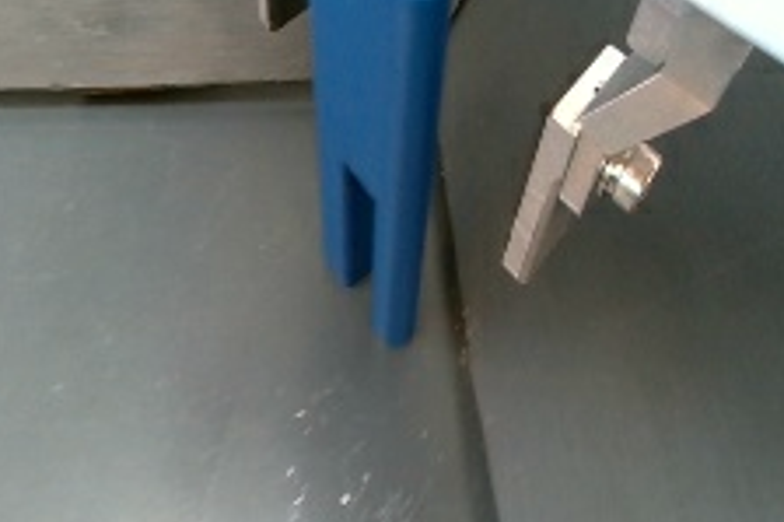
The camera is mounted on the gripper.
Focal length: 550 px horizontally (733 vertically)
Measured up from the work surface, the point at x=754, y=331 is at 6.0 centimeters.
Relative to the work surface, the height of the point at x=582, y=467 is 2.9 centimeters.
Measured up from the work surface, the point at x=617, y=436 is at 3.6 centimeters.
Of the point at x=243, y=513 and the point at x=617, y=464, the point at x=617, y=464 is higher.
